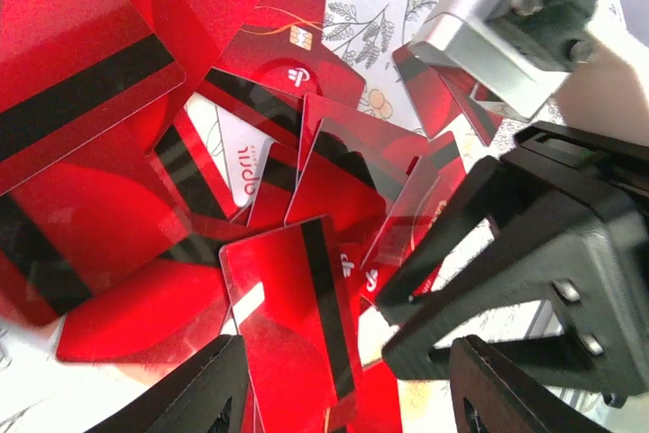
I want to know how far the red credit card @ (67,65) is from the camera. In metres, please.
0.120 m or so.
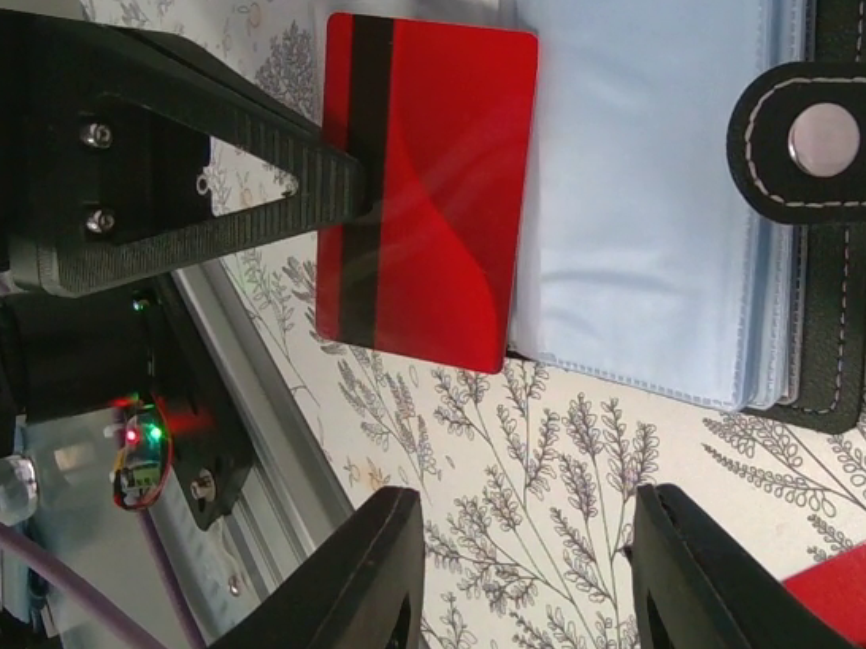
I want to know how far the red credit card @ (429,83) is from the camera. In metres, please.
0.162 m or so.
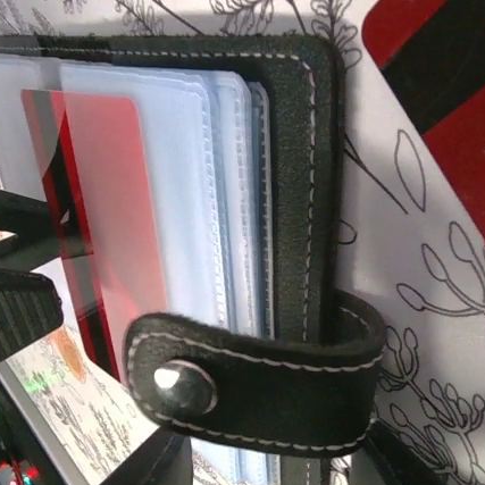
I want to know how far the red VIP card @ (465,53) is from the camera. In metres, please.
0.058 m or so.
